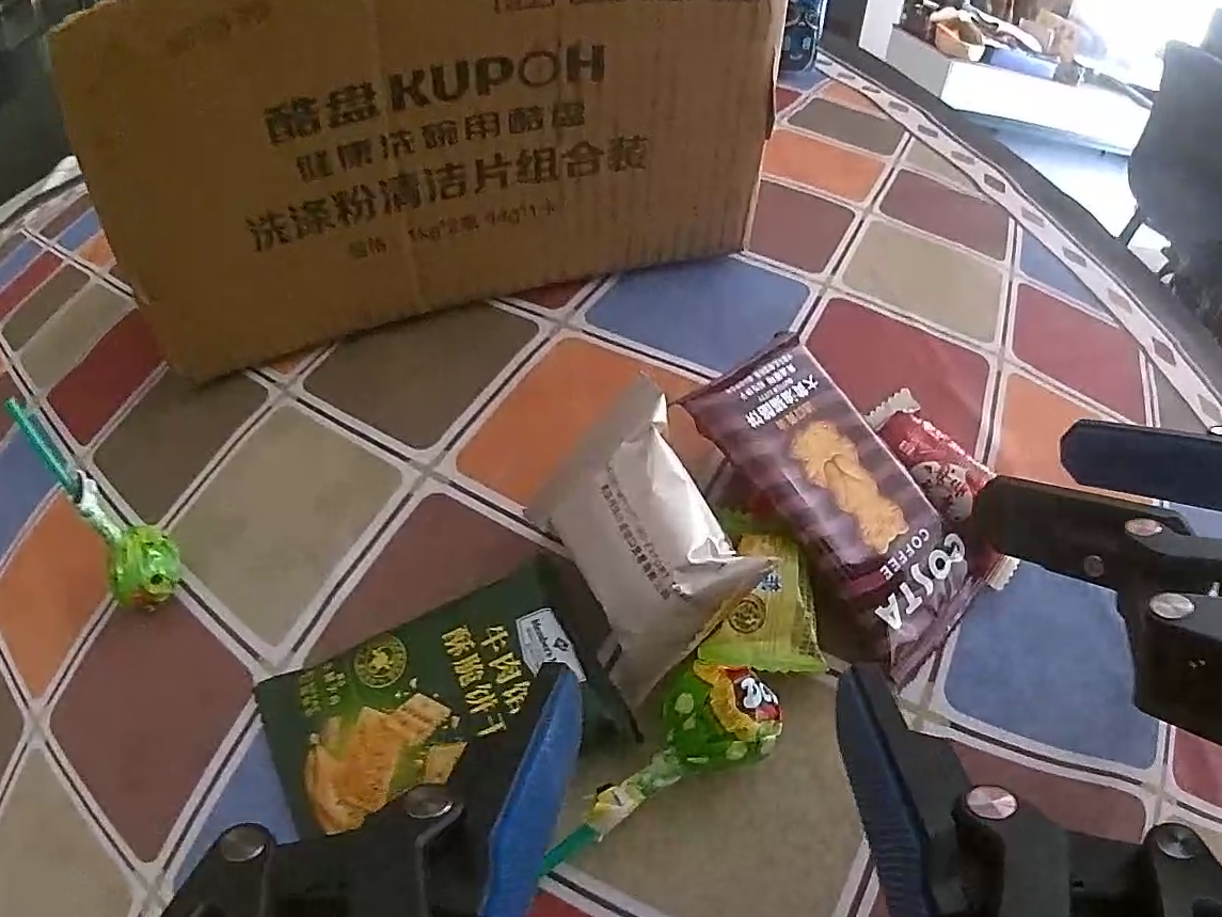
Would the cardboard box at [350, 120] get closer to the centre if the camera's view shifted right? no
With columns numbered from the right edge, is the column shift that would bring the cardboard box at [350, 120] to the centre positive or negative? negative
